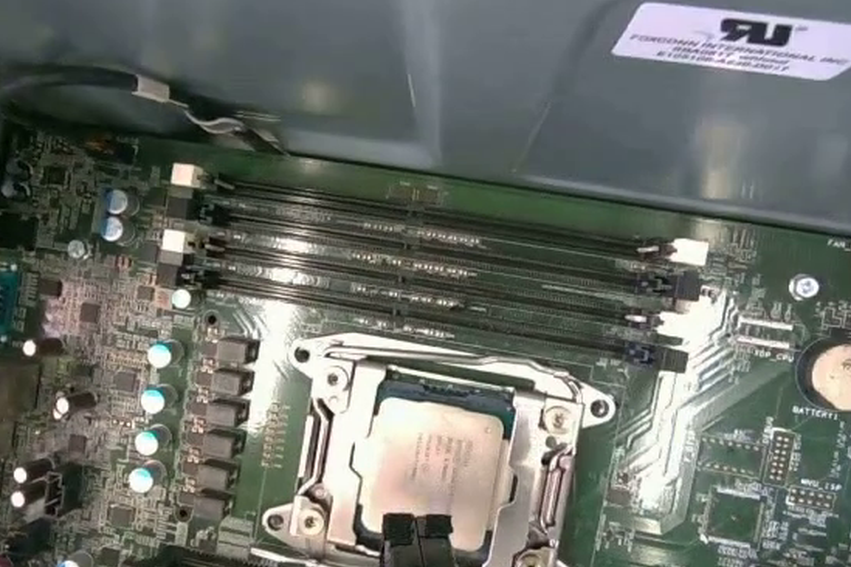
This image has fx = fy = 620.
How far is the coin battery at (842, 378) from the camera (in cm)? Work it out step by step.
Physical span ≈ 1.9 cm
Edges: (842, 344), (842, 409)
Span in pixels = 409 - 344 = 65 px
Depth = focal length × physical span / span in pixels = 620 × 1.9 / 65 = 18.1 cm
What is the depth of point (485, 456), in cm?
18.6
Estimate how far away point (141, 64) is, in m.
0.142
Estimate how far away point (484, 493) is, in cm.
18.6
